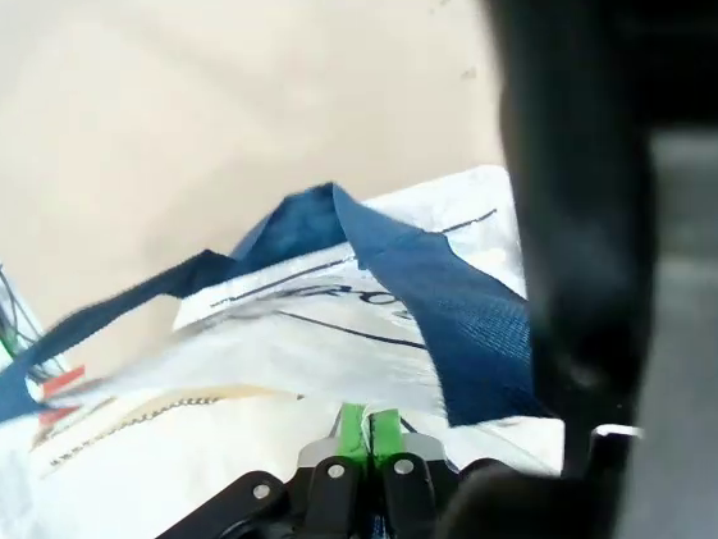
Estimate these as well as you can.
I'd like to know the distance between the spot at (110,281) and the spot at (422,104). In m, please. Format: JSON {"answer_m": 0.283}
Assess if the spot at (328,489) is at a larger distance from the camera than the spot at (383,173). Format: JSON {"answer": false}
Quick one: depth of the spot at (110,281), in m? Format: JSON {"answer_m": 0.342}
How much distance lies between the spot at (247,159) and the spot at (123,150), point to point, in m? Format: JSON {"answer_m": 0.104}
Camera-to-spot at (91,181) range, in m? Format: JSON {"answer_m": 0.326}
distance camera the spot at (422,104)
In m, please. Format: JSON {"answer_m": 0.320}
Please report the distance between the lens and the spot at (123,150). In m, please. Format: JSON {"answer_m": 0.323}
I'd like the distance from the camera to the spot at (247,159). In m, please. Format: JSON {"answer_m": 0.327}
